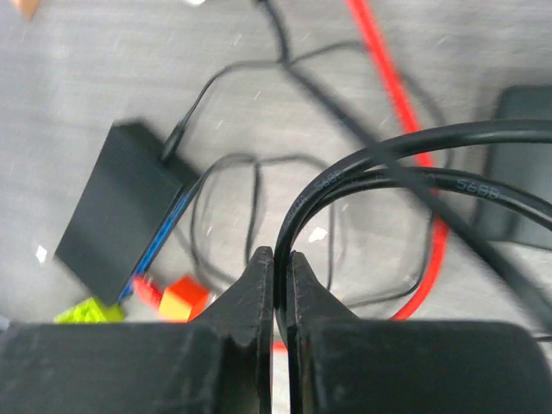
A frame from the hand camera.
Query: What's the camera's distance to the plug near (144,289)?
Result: 294 mm
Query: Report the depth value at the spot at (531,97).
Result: 153 mm
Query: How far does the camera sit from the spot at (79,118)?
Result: 295 mm
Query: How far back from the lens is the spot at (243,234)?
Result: 264 mm
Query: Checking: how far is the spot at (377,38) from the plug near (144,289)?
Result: 240 mm
